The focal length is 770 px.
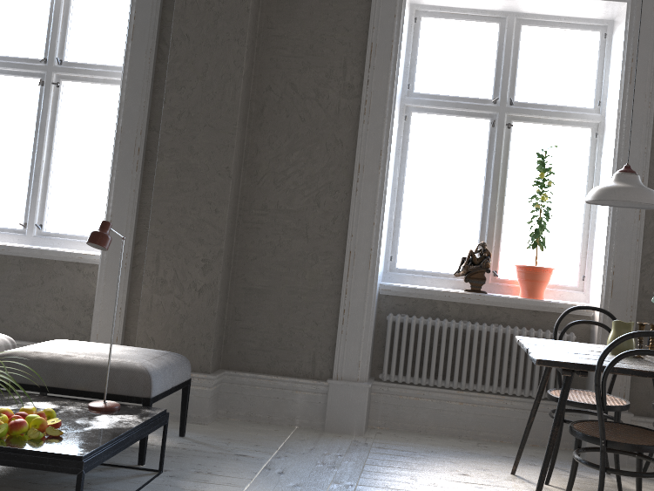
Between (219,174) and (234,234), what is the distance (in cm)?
40

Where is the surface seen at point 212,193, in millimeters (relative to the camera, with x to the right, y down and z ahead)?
(-673, -313, 4664)

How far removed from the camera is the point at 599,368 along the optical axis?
3027 millimetres

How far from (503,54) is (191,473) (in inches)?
125

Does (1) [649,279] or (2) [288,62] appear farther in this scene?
(2) [288,62]

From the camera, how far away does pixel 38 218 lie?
17.9 feet

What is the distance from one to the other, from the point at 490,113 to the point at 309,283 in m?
1.63

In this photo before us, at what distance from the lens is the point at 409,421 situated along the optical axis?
487cm

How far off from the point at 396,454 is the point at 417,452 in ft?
0.52

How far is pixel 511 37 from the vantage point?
4958 mm

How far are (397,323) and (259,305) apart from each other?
0.86 meters

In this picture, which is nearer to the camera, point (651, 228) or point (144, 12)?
point (651, 228)

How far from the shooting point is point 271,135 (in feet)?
15.8

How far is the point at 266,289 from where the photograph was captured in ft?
15.8

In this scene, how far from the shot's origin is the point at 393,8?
15.4 feet

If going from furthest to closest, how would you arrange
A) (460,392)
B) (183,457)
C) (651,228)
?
(460,392) > (651,228) > (183,457)

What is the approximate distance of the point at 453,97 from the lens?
5.04 m

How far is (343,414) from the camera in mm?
4676

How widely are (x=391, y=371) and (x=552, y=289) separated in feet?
3.84

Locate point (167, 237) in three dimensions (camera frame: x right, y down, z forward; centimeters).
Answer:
(-94, -5, 470)

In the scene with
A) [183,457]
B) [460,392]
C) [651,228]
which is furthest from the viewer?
[460,392]

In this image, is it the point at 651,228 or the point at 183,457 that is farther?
the point at 651,228

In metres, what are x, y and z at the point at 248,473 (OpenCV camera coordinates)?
(-0.37, 1.08, 3.78)
